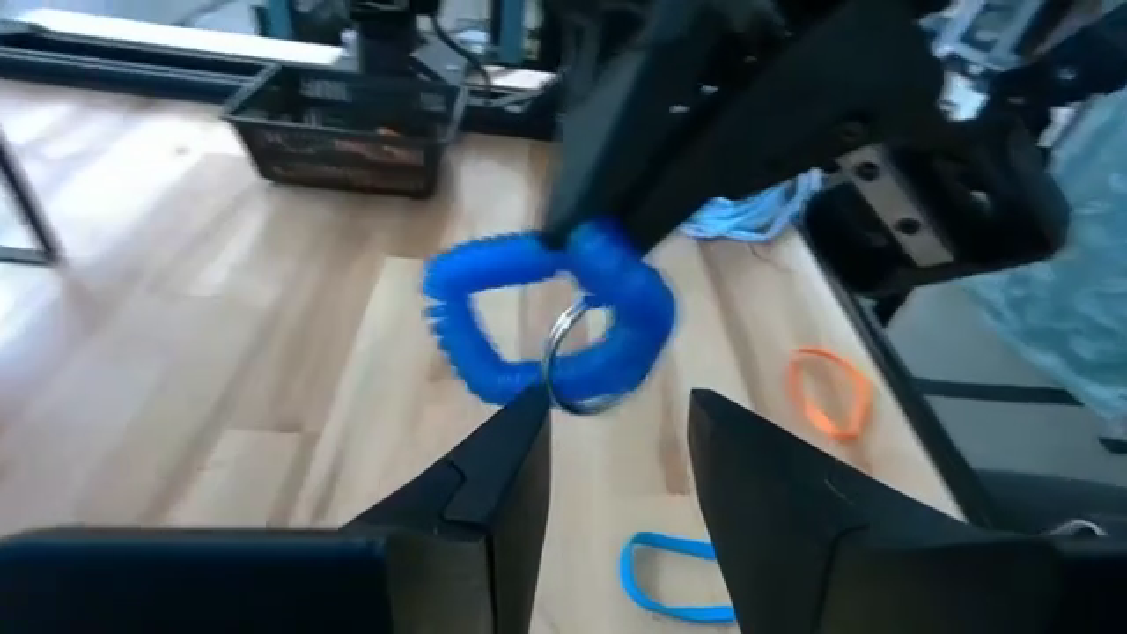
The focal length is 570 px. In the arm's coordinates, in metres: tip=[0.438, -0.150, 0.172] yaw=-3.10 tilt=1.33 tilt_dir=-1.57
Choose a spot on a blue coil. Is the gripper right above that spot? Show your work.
Blue coil: at (506, 261)
Spot straight below the gripper: (619, 421)
Error right in the image ≈ -0.027 m
Error up in the image ≈ 0.009 m
Image right, in the arm's axes = (cos(yaw), sin(yaw)) = (cos(-3.10), sin(-3.10)) = (-0.999, -0.042)
Image up, in the arm's axes = (-sin(yaw), cos(yaw)) = (0.042, -0.999)
Move = error right × image right + error up × image up = -0.027 × (-0.999, -0.042) + 0.009 × (0.042, -0.999) = (0.027, -0.008) m
New position = tip + move = (0.438, -0.150) + (0.027, -0.008) = (0.465, -0.158) m
Length of the move = √(0.027² + (-0.008)²) = 0.028 m
Lined up (within 0.02 m)? 0.028 ≥ 0.02, so no
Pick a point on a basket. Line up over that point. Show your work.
Basket: at (342, 131)
Spot straight below the gripper: (619, 421)
Error right in the image ≈ -0.159 m
Error up in the image ≈ 0.317 m
Image right, in the arm's axes = (cos(yaw), sin(yaw)) = (cos(-3.10), sin(-3.10)) = (-0.999, -0.042)
Image up, in the arm's axes = (-sin(yaw), cos(yaw)) = (0.042, -0.999)
Move = error right × image right + error up × image up = -0.159 × (-0.999, -0.042) + 0.317 × (0.042, -0.999) = (0.172, -0.310) m
New position = tip + move = (0.438, -0.150) + (0.172, -0.310) = (0.610, -0.460) m
Length of the move = √(0.172² + (-0.310)²) = 0.355 m
Lined up to begin with (within 0.02 m)? 0.355 ≥ 0.02, so no
